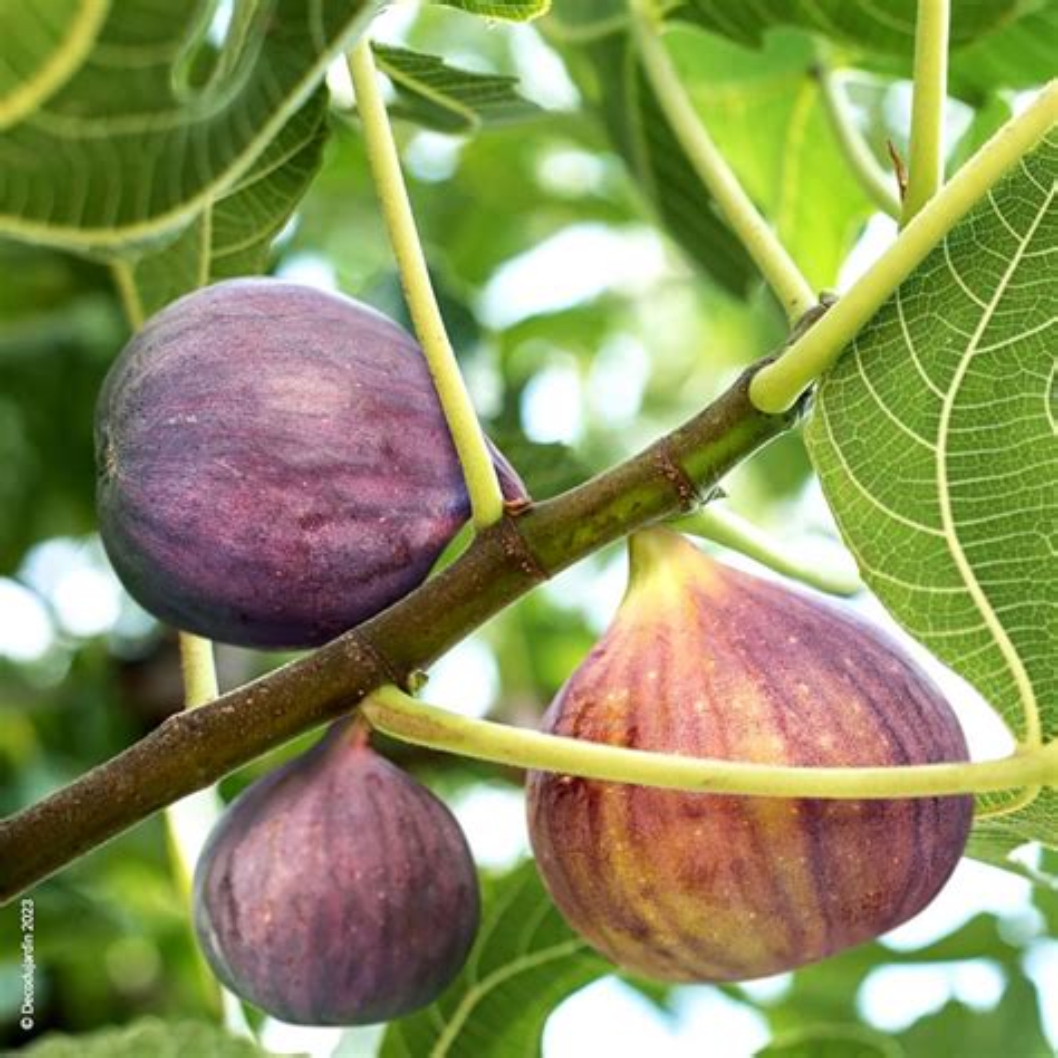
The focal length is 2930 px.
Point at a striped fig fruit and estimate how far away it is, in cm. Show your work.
Location: (757, 713)
Endpoints: (722, 565), (757, 976)
Size in the image = √((757 - 722)² + (976 - 565)²) = 412 px
Physical size ≈ 4.7 cm
Distance from the camera = focal length · physical size / size in the image = 2930 · 4.7 / 412 = 33.4 cm
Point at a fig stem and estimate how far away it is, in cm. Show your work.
Location: (425, 293)
Endpoints: (353, 52), (487, 525)
Size in the image = √((487 - 353)² + (525 - 52)²) = 492 px
Physical size ≈ 5.7 cm
Distance from the camera = focal length · physical size / size in the image = 2930 · 5.7 / 492 = 33.9 cm
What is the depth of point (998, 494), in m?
0.32
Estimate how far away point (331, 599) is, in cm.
33.8
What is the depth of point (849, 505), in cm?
32.8
